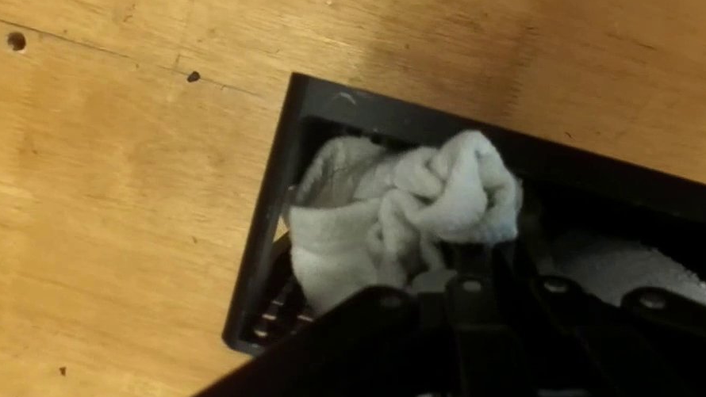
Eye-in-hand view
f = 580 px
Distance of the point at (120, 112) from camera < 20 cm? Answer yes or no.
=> No
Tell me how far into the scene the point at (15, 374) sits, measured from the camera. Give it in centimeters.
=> 30.6 cm
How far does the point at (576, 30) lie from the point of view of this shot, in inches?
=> 11.1 in
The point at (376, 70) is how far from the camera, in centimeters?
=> 28.7 cm
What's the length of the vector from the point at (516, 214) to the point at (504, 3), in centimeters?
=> 16.4 cm
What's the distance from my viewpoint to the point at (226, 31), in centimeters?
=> 28.9 cm
